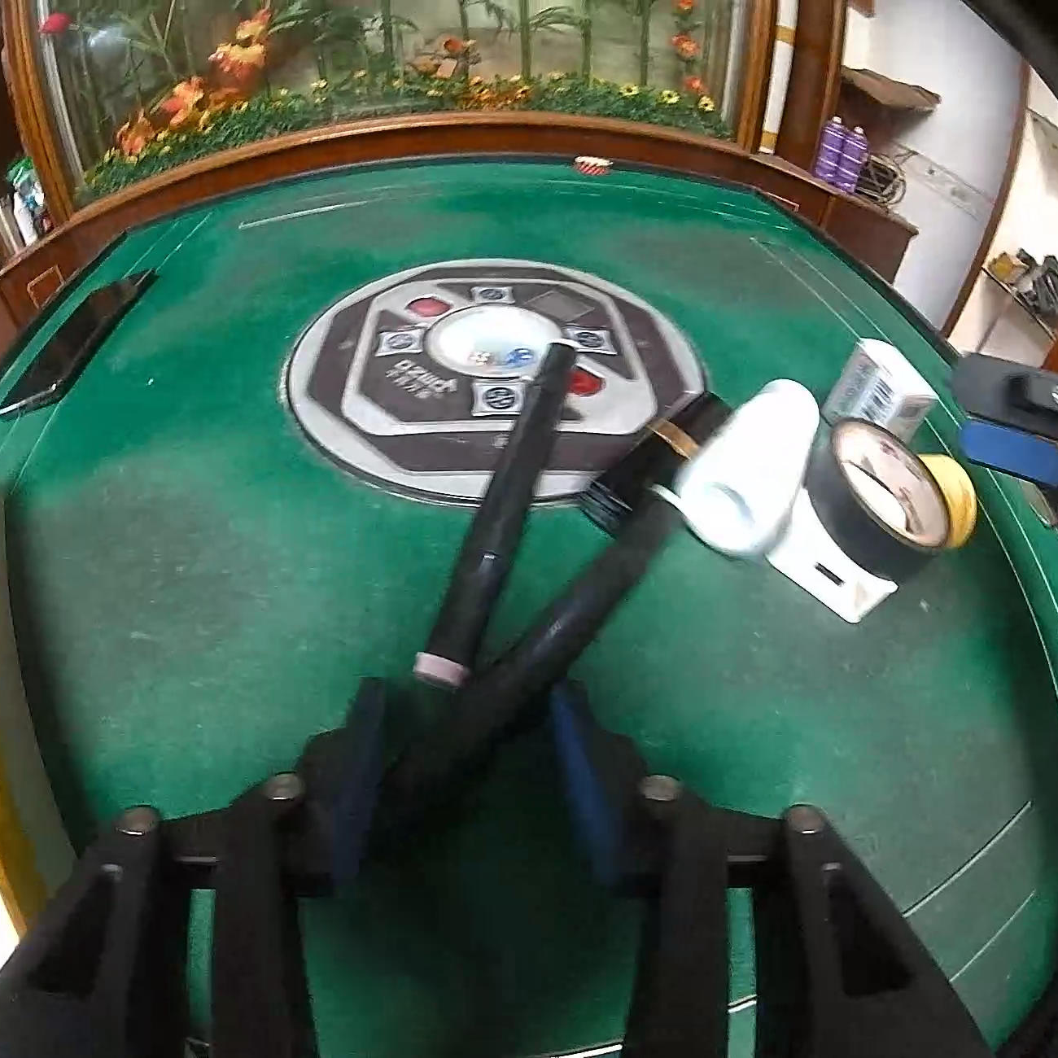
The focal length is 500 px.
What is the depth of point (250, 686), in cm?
12.9
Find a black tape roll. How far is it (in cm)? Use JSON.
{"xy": [875, 496], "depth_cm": 11.3}
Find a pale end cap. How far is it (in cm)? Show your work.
Position in the image: (443, 667)
Edges: (415, 664), (466, 679)
Apparent span = √((466 − 415)² + (679 − 664)²) = 53 px
Physical span ≈ 1.3 cm
Depth = focal length × physical span / apparent span = 500 × 1.3 / 53 = 12.3 cm
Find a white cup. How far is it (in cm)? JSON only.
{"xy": [752, 473], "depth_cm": 12.8}
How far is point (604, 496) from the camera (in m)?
0.145
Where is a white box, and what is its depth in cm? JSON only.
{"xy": [875, 390], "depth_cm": 15.0}
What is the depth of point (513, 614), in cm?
14.0
